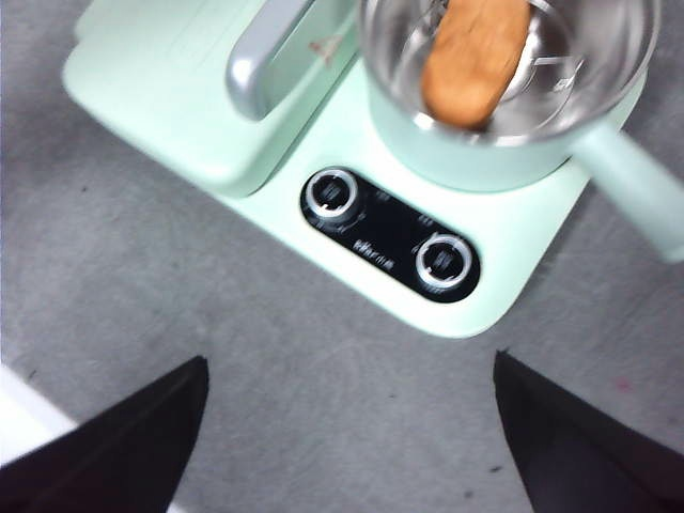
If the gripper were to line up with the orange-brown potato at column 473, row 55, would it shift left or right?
right
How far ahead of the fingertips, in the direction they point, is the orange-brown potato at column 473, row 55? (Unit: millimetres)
169 millimetres
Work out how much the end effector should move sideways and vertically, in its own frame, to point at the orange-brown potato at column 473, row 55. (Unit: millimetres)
64 millimetres to the right; 78 millimetres up
